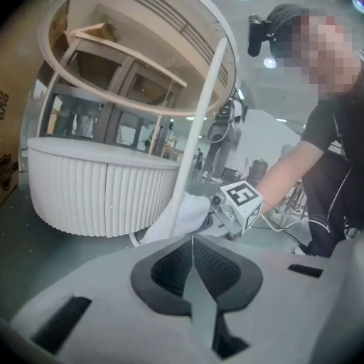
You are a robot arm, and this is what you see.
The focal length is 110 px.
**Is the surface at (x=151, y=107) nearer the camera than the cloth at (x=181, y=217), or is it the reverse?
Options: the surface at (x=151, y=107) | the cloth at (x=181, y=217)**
the cloth at (x=181, y=217)

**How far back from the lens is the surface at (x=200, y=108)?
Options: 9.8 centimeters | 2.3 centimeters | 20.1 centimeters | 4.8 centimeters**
9.8 centimeters

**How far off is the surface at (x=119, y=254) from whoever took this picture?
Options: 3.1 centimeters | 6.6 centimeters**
6.6 centimeters

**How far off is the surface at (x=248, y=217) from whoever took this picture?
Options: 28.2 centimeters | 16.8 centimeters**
16.8 centimeters

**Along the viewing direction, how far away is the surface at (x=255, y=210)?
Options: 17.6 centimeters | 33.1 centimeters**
17.6 centimeters

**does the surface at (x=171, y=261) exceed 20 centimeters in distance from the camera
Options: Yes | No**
No

